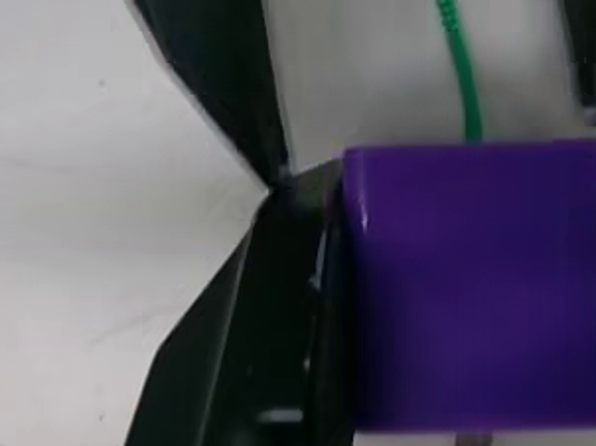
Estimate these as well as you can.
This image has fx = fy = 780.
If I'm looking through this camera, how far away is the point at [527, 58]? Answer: 99 mm, roughly.
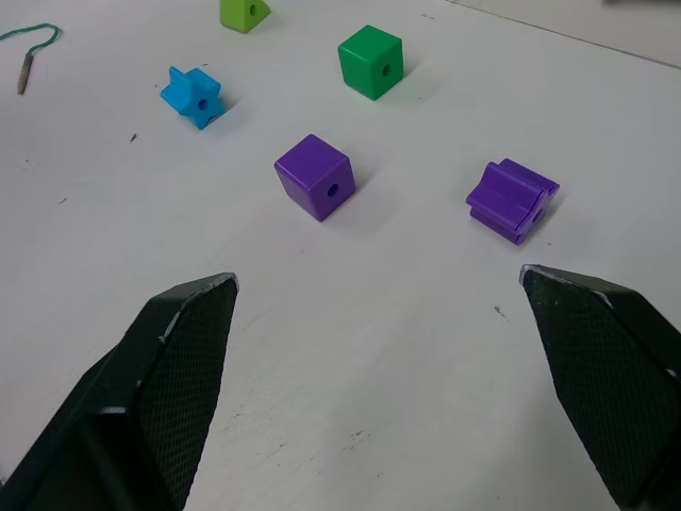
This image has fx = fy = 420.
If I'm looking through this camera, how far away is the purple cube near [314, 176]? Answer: 202 mm, roughly.
